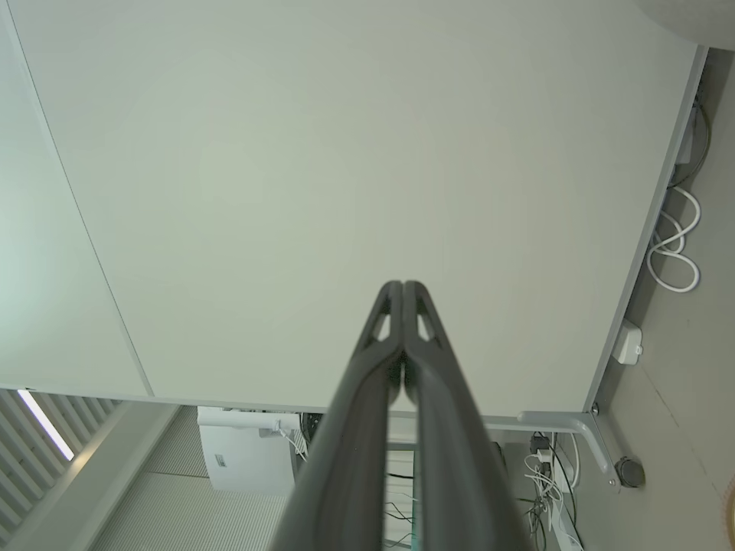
Let me know whether the surface at <699, 73> is farther from the camera than 27cm. Answer yes or no. -> yes
Please tell me the depth of the surface at <639, 312> as seen from the camera. Tell me briefly. -> I'd say 81.4cm.
What's the depth of the surface at <574, 337> in this frame? Tell me briefly. -> That's 82.5cm.
